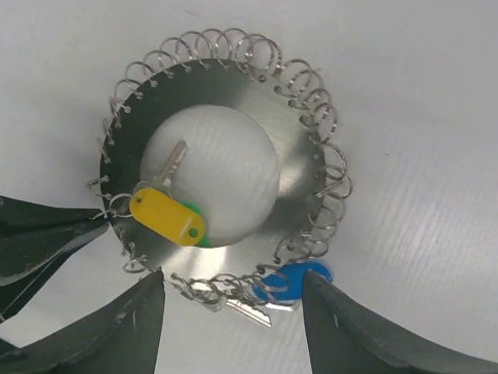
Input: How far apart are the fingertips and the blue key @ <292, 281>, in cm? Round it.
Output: 12 cm, roughly.
